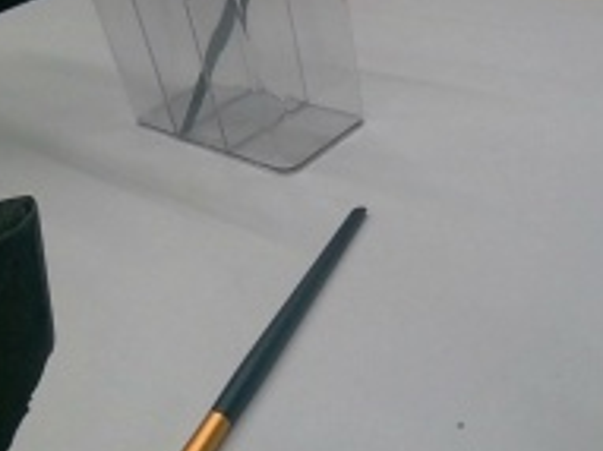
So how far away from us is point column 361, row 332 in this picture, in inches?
Roughly 9.0 inches.
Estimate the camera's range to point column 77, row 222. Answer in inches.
Roughly 12.4 inches.
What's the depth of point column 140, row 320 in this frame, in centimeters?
Roughly 25.2 centimeters.
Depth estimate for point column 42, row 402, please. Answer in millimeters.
Roughly 228 millimeters.
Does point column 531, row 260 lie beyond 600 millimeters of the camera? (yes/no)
No.
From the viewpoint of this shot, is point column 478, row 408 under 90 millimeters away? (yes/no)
No.
